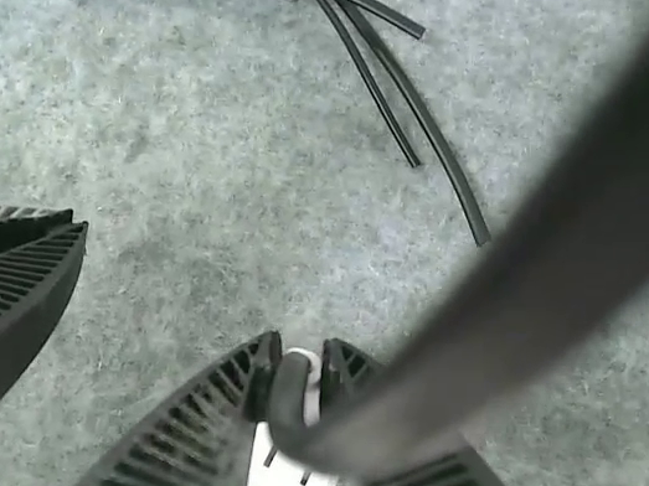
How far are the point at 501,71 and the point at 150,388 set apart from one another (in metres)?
0.178

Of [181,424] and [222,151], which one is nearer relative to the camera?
[181,424]

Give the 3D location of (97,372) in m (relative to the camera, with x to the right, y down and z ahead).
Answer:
(-0.081, 0.046, 0.199)

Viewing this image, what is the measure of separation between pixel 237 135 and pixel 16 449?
0.454 ft

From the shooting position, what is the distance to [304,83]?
0.755 feet

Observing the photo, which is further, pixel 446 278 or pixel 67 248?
pixel 446 278

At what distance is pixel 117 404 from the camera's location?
0.195 meters

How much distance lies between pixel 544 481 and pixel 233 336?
0.366 feet

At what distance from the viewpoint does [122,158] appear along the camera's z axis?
0.741 feet

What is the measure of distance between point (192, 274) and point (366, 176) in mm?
75

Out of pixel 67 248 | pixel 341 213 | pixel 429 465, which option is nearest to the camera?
pixel 429 465

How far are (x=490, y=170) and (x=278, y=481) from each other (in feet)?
0.433

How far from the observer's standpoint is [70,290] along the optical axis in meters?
0.154

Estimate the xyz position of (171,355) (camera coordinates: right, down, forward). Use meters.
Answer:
(-0.054, 0.040, 0.199)

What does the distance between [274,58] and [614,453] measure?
190mm

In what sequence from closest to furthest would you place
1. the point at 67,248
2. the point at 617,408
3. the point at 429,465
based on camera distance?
the point at 429,465, the point at 67,248, the point at 617,408

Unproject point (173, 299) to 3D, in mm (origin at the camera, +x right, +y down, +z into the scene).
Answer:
(-55, 21, 205)

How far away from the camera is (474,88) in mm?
223

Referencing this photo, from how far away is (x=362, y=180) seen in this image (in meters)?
0.214

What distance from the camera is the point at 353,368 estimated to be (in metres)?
0.117

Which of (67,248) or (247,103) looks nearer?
(67,248)

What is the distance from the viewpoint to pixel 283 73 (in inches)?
9.15

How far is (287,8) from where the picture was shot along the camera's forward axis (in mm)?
243
